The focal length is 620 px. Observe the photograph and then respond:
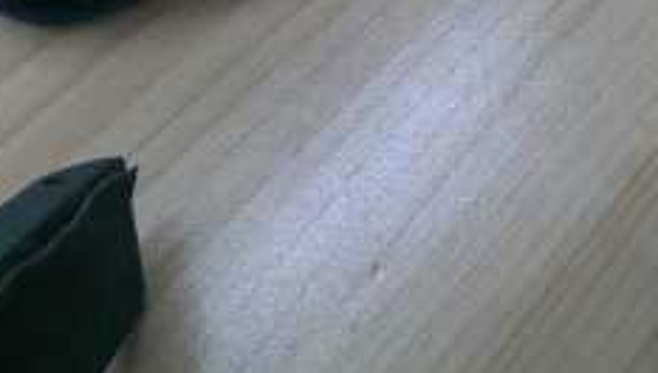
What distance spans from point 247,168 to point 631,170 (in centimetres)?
6.8

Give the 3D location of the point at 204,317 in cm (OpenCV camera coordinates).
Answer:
(-1.9, 2.1, 9.9)

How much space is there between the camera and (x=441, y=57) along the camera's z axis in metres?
0.12

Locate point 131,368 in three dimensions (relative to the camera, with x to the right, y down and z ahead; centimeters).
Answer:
(-3.0, 2.8, 9.6)

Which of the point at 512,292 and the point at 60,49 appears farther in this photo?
the point at 60,49

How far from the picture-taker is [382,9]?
12.2 centimetres

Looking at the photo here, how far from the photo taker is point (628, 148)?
10.7 centimetres

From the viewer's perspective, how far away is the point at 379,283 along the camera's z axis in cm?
9.9

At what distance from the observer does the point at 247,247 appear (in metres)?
0.10

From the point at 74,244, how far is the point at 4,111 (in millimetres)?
55

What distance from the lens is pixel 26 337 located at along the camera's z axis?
67 mm

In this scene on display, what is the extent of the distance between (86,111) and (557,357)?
0.304 ft

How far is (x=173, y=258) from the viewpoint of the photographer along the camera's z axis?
10.3 cm

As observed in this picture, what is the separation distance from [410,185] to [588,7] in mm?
54

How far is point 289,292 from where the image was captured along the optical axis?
100mm

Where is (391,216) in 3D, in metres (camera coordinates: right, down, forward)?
(0.011, 0.005, 0.104)

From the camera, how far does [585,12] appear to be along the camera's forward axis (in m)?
0.12

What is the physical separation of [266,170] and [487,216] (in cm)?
3.9

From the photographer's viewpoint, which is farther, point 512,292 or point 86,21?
point 86,21

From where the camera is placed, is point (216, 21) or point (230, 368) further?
point (216, 21)

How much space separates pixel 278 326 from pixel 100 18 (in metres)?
0.07
